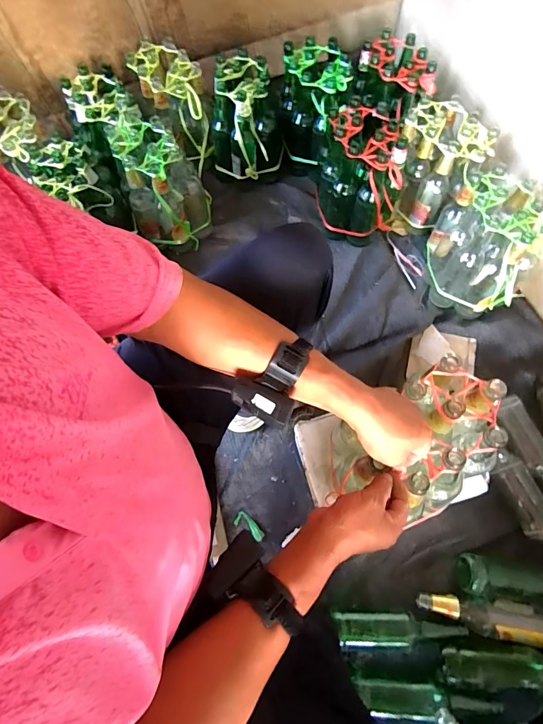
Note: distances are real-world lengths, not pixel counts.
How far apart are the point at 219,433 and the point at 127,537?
23.4 cm

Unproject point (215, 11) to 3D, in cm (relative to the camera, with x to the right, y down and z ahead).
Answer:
(-15.5, -97.6, 103.6)

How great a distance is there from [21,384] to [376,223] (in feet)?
3.12

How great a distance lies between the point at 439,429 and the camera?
1.828 ft

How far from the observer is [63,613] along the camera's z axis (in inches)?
8.07

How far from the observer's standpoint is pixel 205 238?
3.571 ft

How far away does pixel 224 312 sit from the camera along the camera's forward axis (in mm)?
407

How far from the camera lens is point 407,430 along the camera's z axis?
1.359 feet

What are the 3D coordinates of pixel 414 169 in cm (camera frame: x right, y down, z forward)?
(37.1, -50.0, 96.5)

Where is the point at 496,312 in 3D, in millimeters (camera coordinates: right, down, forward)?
(583, -129, 966)

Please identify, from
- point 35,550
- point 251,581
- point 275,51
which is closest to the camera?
point 35,550

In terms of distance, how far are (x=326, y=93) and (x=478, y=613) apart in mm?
1234

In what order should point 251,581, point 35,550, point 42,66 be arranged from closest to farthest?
point 35,550, point 251,581, point 42,66

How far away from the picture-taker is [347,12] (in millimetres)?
1134

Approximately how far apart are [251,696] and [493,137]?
1123mm

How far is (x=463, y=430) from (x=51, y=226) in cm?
60.1

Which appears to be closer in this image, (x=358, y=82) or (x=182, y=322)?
(x=182, y=322)

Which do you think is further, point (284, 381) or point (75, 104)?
point (75, 104)

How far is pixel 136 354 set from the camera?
18.59 inches

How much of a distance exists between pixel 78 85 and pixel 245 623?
4.199ft

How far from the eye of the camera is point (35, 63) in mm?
1016

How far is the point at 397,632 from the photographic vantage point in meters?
0.70

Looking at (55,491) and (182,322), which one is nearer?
(55,491)
